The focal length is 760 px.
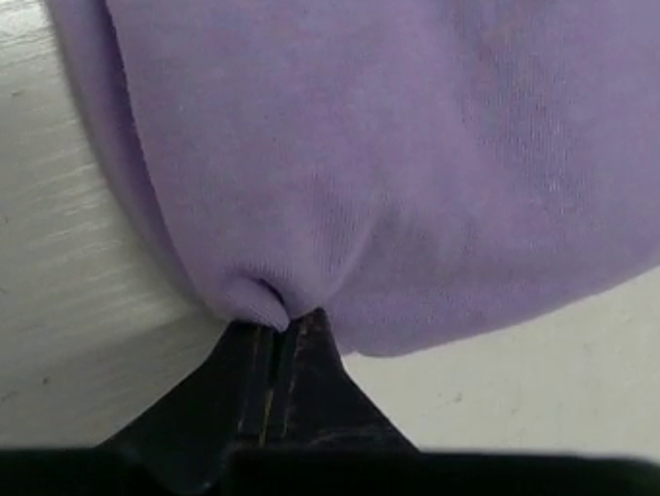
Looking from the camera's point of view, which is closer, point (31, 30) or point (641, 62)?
point (31, 30)

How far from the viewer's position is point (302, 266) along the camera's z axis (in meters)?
0.14

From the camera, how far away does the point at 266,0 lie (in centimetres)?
12.8

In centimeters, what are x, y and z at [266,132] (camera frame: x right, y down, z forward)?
(-1.1, -2.0, 13.1)

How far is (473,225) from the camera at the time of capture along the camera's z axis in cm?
15.4

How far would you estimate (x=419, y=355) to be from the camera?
174 millimetres

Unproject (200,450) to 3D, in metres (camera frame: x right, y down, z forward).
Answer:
(-0.013, 0.021, 0.079)

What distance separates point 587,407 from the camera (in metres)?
0.21

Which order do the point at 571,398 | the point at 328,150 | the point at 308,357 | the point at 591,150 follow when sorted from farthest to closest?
the point at 571,398 → the point at 591,150 → the point at 328,150 → the point at 308,357

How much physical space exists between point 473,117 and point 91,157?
0.245 feet

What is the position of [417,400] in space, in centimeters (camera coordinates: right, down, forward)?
(2.0, 3.5, 17.7)

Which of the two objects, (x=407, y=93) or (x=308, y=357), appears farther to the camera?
(x=407, y=93)

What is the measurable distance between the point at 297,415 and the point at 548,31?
0.344ft

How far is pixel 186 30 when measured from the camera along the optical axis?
124 millimetres

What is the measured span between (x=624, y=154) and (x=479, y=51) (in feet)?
0.14

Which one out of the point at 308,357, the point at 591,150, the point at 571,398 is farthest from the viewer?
the point at 571,398

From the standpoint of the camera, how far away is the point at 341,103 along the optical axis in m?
0.14

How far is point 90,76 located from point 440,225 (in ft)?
0.23

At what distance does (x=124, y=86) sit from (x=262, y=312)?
0.04 m

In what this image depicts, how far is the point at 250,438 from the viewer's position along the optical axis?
0.275ft

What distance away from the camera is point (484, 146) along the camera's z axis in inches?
6.10

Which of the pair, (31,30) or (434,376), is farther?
(434,376)

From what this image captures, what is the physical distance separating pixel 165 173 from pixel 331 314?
0.04 m
